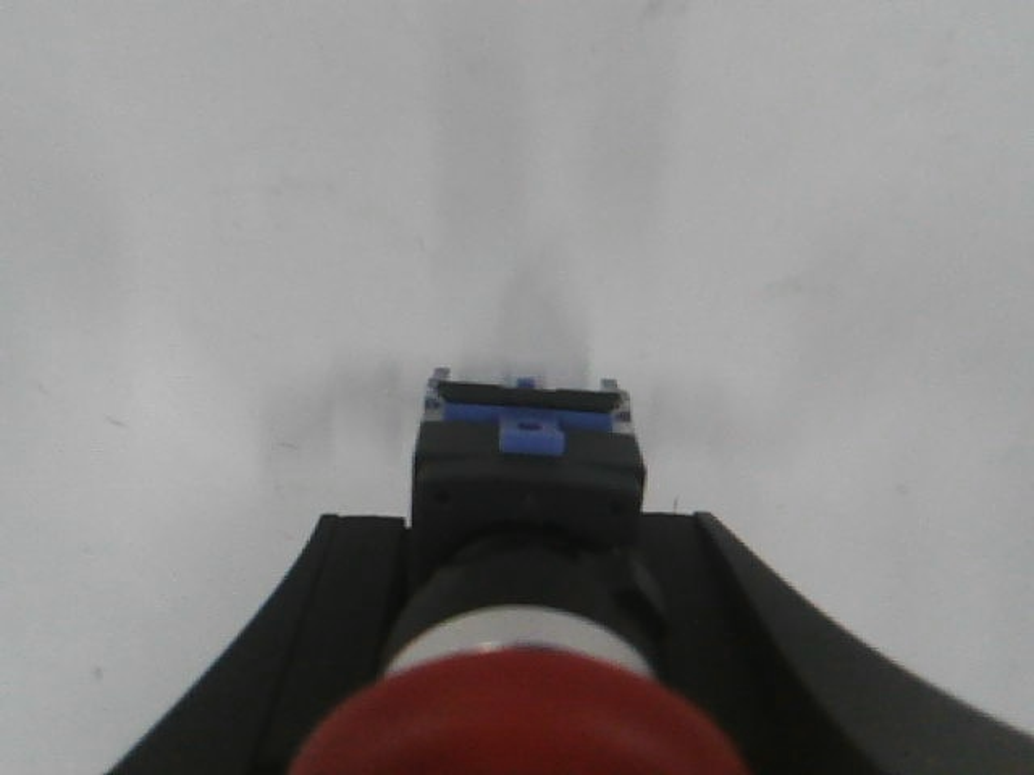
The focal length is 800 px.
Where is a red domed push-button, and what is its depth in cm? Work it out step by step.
Pixel: (511, 711)
Endpoints: (333, 712), (700, 712)
Apparent size = 700 - 333 = 367 px
Actual size ≈ 2.9 cm
Distance from the camera = focal length × actual size / apparent size = 800 × 2.9 / 367 = 6.3 cm
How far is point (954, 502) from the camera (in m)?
0.164
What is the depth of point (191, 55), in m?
0.134
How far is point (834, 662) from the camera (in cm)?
7.9
